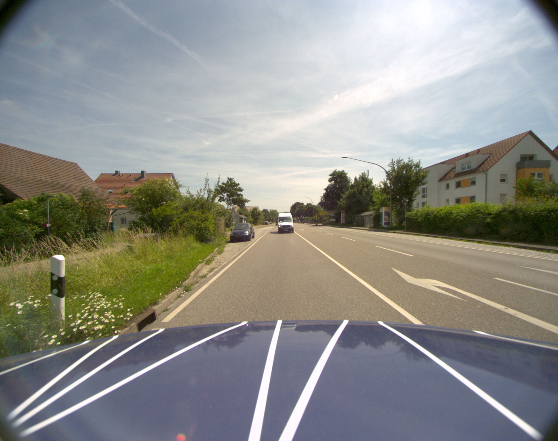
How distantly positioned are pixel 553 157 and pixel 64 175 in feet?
215

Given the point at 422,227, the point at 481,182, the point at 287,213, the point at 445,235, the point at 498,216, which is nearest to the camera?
the point at 498,216

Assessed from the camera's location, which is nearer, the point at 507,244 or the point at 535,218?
the point at 535,218

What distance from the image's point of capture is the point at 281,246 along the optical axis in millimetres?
12487

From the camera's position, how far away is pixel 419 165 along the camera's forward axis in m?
25.2

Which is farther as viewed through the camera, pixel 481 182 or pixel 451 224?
pixel 481 182

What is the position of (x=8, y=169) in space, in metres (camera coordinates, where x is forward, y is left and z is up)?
(18.90, 26.23, 5.16)

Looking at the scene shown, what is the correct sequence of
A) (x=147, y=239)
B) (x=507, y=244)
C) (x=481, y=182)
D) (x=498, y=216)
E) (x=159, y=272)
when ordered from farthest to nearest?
(x=481, y=182)
(x=498, y=216)
(x=507, y=244)
(x=147, y=239)
(x=159, y=272)

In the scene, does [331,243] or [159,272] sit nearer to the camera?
[159,272]

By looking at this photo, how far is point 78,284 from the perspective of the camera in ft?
13.2

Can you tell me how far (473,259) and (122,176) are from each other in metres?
52.4

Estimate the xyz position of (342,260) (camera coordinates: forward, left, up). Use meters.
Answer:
(7.94, -2.53, -1.51)

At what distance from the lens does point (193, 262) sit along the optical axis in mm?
7346

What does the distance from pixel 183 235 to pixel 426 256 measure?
12038mm

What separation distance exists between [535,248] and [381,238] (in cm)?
741

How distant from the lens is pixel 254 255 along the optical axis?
32.5ft

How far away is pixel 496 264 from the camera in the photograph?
657 cm

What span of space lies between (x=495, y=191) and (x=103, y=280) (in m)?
42.3

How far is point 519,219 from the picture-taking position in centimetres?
1053

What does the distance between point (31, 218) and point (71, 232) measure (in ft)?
6.79

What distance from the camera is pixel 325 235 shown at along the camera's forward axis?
19490 mm

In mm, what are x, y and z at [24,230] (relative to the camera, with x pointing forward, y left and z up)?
(11771, 15370, -499)

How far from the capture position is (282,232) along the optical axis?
89.9 feet
